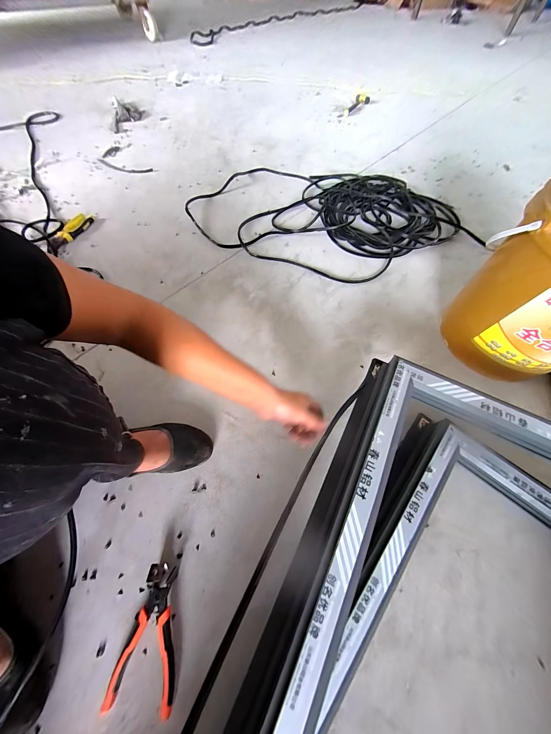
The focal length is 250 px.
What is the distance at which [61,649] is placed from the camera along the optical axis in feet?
1.249

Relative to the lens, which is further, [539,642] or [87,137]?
[87,137]

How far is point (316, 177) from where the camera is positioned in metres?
0.999

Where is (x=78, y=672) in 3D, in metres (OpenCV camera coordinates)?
(-0.289, 0.449, 0.366)

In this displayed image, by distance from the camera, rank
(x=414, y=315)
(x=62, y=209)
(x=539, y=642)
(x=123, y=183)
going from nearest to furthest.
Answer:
(x=539, y=642) < (x=414, y=315) < (x=62, y=209) < (x=123, y=183)

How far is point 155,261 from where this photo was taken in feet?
2.537

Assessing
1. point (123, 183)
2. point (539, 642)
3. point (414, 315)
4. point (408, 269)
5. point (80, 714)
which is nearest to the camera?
point (80, 714)

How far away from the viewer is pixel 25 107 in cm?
122.5

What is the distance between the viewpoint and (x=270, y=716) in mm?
260

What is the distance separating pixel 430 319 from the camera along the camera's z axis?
0.683 m

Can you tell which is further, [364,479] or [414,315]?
[414,315]

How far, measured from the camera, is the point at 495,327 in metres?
0.520

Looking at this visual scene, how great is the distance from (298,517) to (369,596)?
15.0 centimetres

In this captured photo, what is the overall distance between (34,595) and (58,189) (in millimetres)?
1261

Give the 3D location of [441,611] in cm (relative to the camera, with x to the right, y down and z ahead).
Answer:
(27.3, 40.3, 41.0)

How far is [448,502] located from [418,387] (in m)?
0.250

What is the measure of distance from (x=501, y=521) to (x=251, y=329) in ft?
2.138

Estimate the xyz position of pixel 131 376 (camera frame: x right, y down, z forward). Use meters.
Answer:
(-0.333, 0.021, 0.577)

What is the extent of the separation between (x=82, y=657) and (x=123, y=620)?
0.066m

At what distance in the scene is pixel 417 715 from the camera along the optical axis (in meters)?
0.353

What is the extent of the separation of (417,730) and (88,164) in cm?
179.7

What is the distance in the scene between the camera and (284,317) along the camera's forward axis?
0.683 meters

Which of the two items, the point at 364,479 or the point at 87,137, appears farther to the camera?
the point at 87,137
